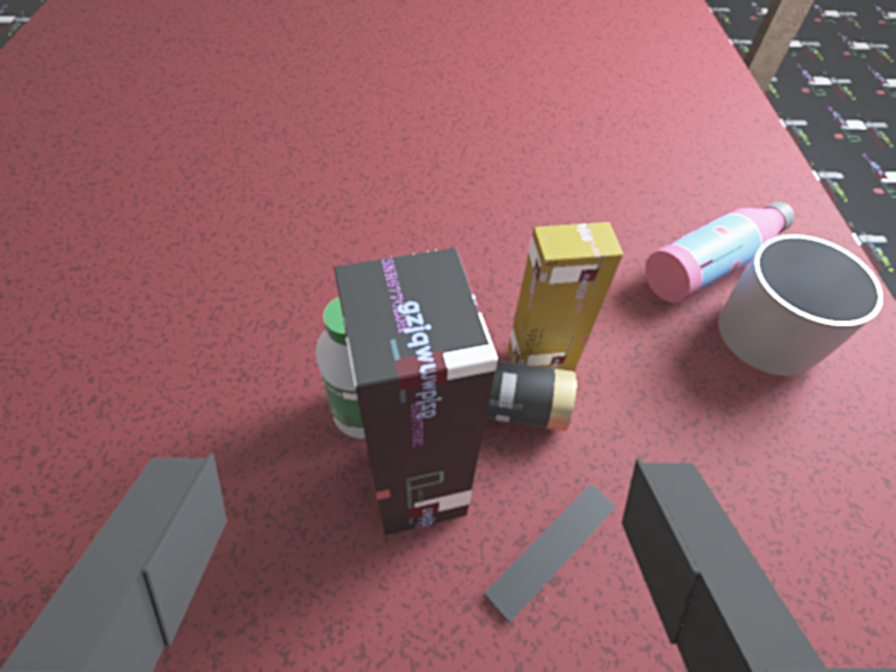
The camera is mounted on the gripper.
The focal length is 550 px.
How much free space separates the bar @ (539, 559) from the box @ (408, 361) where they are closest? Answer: 4 centimeters
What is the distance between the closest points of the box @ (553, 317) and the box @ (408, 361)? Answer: 8 centimeters
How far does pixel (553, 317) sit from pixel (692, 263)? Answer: 17 centimeters
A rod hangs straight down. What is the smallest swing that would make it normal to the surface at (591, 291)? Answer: 90 deg
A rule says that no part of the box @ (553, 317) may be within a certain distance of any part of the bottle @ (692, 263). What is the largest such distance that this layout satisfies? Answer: 11 centimeters
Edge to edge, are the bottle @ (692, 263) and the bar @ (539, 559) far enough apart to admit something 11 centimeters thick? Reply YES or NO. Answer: YES
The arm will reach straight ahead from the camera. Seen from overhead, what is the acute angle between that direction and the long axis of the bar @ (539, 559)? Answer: 45 deg
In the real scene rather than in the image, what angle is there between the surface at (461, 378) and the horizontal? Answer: 90 deg
